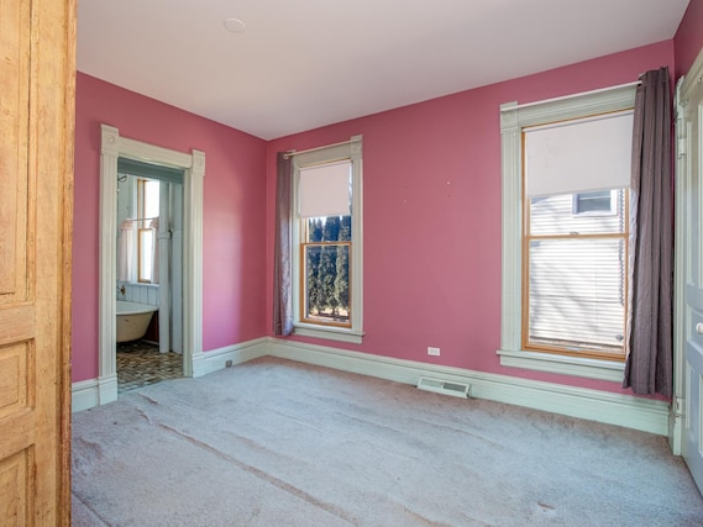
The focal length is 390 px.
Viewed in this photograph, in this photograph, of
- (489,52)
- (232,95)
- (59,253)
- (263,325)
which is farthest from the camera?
(263,325)

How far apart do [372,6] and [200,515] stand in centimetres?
303

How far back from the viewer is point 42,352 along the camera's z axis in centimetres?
110

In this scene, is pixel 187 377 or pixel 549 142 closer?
pixel 549 142

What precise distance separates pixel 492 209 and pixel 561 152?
0.68 m

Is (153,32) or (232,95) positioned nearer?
(153,32)

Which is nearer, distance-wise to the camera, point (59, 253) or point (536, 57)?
point (59, 253)

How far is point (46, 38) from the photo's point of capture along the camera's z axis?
1091 mm

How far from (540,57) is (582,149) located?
79cm

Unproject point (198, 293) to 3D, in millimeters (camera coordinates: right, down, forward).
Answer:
(-1660, 320, 4149)

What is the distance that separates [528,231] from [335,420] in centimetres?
227

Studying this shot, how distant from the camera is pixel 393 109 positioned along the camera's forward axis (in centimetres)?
399

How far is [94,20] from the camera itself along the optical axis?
246 cm

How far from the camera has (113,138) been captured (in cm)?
337

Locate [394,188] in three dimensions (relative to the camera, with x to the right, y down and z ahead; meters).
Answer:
(0.44, -0.78, 4.00)

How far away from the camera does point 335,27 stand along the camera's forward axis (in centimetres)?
261

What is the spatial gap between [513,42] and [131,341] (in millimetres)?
5835

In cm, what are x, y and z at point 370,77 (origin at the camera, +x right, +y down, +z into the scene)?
(16, -160, 332)

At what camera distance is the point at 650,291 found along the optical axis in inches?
106

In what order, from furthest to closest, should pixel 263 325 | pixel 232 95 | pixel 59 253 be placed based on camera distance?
pixel 263 325
pixel 232 95
pixel 59 253

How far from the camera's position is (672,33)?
107 inches

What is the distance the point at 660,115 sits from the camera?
269 centimetres

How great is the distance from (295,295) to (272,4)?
3170 millimetres
